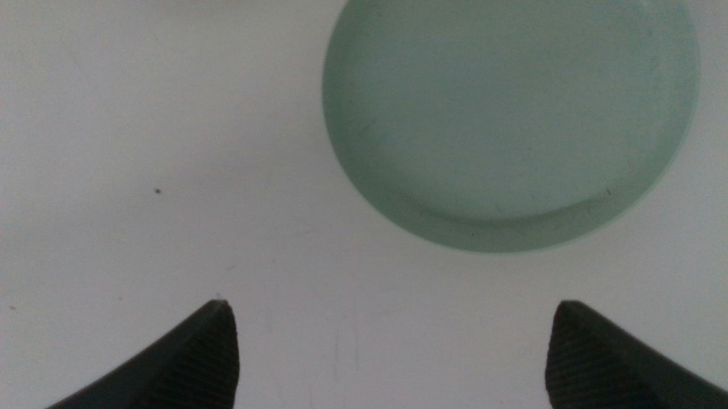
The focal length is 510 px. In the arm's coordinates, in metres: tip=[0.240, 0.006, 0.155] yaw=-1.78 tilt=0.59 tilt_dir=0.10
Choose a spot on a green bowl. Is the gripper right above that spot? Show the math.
Green bowl: pixel (513, 119)
Spot straight below the gripper: (435, 328)
Error right in the image ~ 0.045 m
Error up in the image ~ 0.108 m
Image right, in the arm's axes = (cos(yaw), sin(yaw)) = (cos(-1.78), sin(-1.78)) = (-0.208, -0.978)
Image up, in the arm's axes = (-sin(yaw), cos(yaw)) = (0.978, -0.208)
Move = error right * image right + error up * image up = 0.045 * (-0.208, -0.978) + 0.108 * (0.978, -0.208) = (0.096, -0.066) m
New position = tip + move = (0.240, 0.006) + (0.096, -0.066) = (0.336, -0.060) m
Length of the move = sqrt(0.096**2 + (-0.066)**2) = 0.116 m
Lined up (within 0.02 m)? 0.116 >= 0.02, so no
